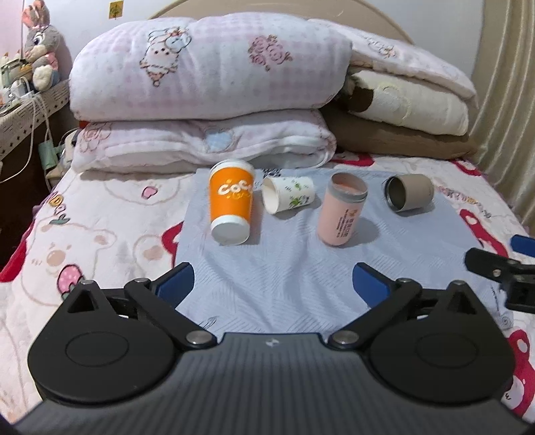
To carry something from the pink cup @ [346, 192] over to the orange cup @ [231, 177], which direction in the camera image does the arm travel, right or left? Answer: left
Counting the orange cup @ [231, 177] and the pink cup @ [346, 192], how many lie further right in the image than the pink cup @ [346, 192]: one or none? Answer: none
